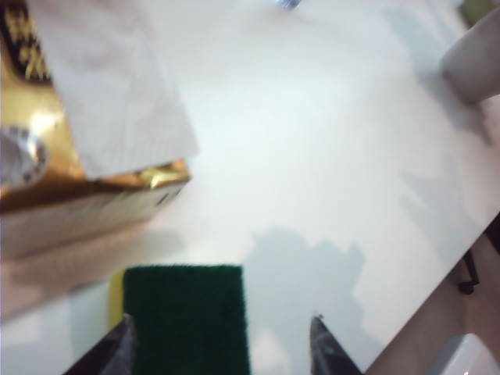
[request] How far is the sponge at (x=184, y=316) beyond where the jaws currently end, along the gripper axis?
[reply] roughly 60 millimeters
[request] Please report the left/right offset of the sponge at (x=184, y=316) from the gripper.
[reply] 27 millimeters to the left
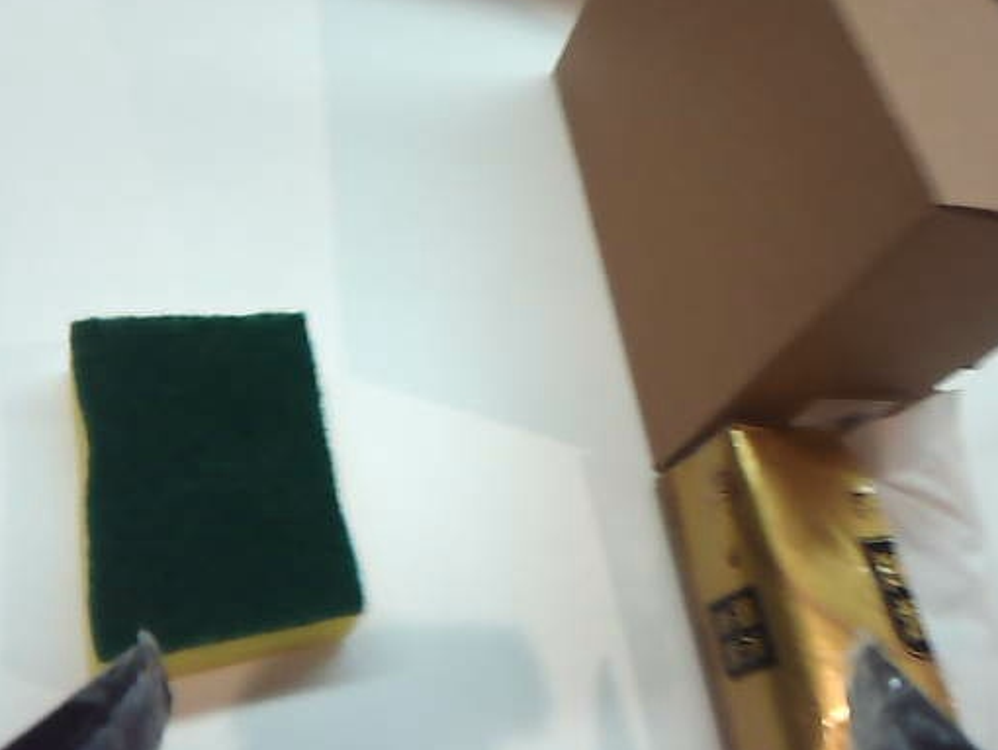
[request] How far is the tissue pack at (x=830, y=617) beyond where the jaws currently end, along the gripper axis?
[reply] roughly 141 millimeters
[request] Please report the left/right offset of the tissue pack at (x=830, y=617) from the gripper.
[reply] 85 millimeters to the right
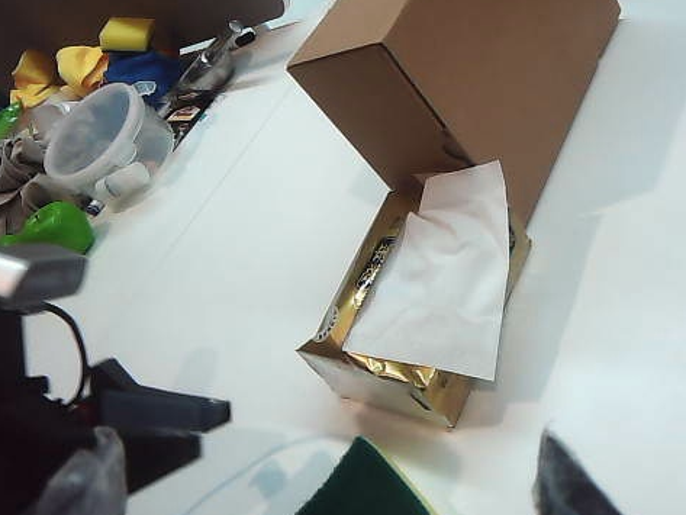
[request] How far is the sponge at (x=358, y=502) beyond where the jaws currently end, along the gripper axis?
[reply] roughly 147 millimeters
